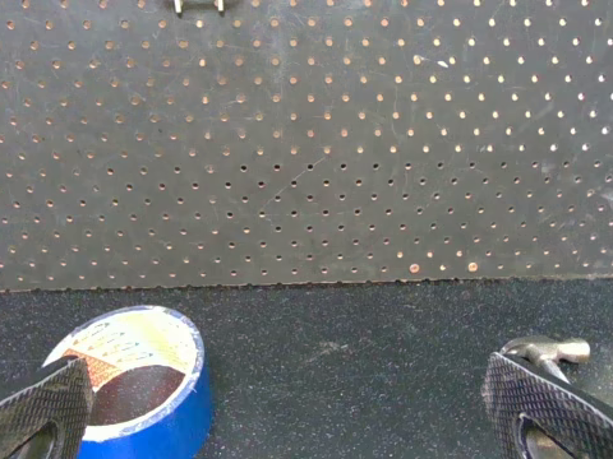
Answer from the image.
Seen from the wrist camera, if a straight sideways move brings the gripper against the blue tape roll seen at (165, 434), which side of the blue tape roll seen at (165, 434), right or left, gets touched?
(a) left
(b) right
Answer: (b) right
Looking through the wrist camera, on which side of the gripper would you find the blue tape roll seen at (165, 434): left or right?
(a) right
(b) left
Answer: (b) left
